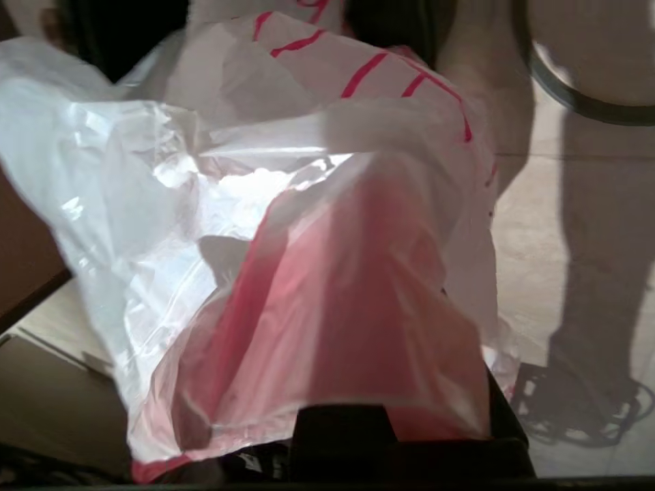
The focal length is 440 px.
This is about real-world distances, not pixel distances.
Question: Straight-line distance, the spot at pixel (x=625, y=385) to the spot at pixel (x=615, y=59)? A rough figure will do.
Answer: 18 in

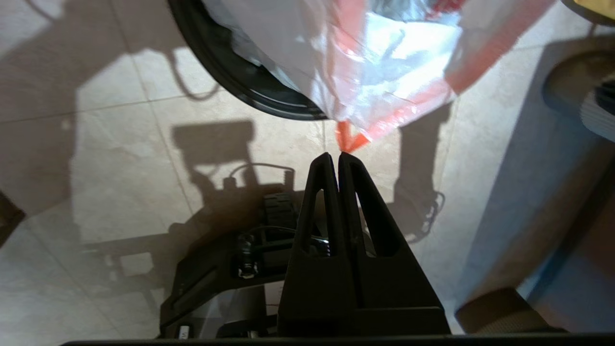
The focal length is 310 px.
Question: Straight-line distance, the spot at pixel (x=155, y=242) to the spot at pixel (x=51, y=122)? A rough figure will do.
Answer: 12 in

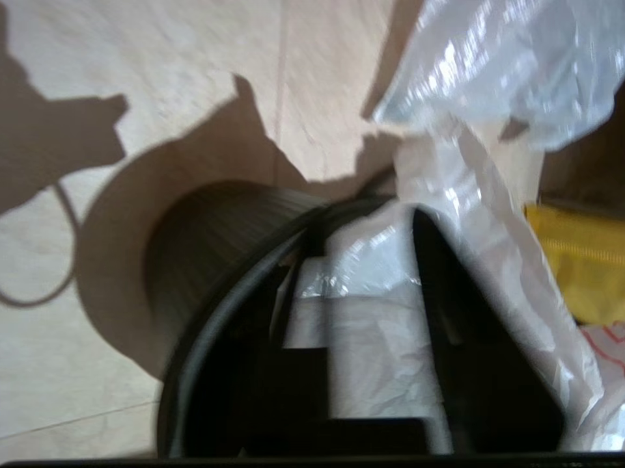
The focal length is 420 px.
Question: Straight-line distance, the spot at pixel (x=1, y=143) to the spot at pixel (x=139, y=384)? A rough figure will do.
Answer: 11 in

